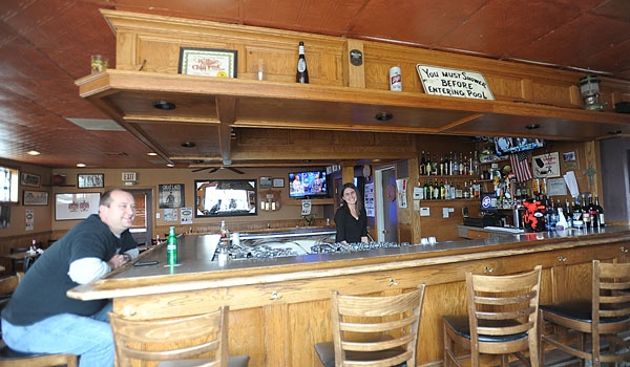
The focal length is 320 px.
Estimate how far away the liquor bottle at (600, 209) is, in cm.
347.1
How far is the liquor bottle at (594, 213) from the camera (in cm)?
345.9
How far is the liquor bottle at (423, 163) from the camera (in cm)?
499.2
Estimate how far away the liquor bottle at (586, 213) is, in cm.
343.9
